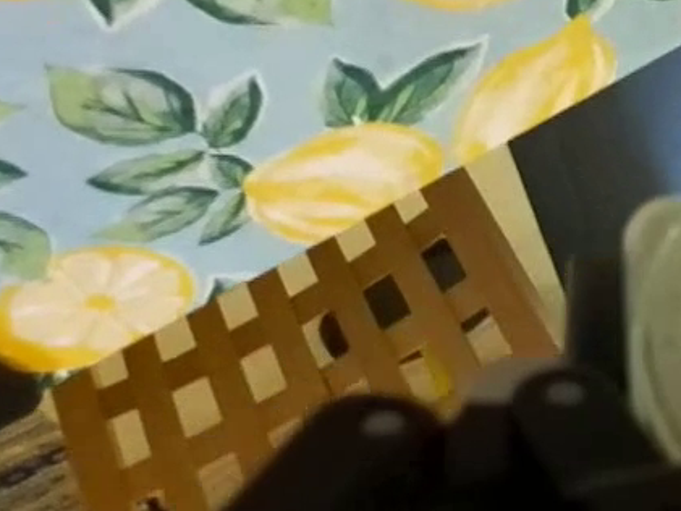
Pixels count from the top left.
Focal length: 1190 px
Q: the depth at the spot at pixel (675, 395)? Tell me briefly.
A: The z-distance from the camera to the spot at pixel (675, 395) is 13.1 cm.
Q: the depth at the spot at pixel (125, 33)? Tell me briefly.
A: The z-distance from the camera to the spot at pixel (125, 33) is 36.3 cm.
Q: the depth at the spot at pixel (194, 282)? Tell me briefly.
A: The z-distance from the camera to the spot at pixel (194, 282) is 47.5 cm.
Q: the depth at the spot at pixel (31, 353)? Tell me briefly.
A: The z-distance from the camera to the spot at pixel (31, 353) is 47.4 cm.
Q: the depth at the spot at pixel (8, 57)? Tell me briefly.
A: The z-distance from the camera to the spot at pixel (8, 57) is 35.7 cm.
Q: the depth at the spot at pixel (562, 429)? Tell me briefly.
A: The z-distance from the camera to the spot at pixel (562, 429) is 11.7 cm.
